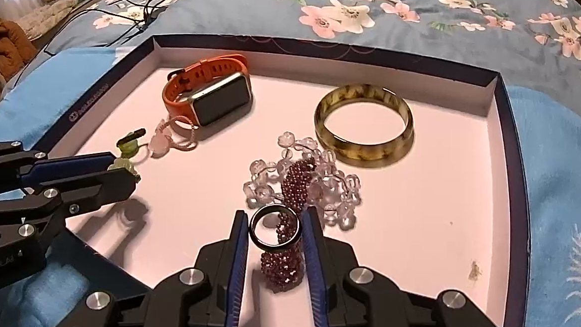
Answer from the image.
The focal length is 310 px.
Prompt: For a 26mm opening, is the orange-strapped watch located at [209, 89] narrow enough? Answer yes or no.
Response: no

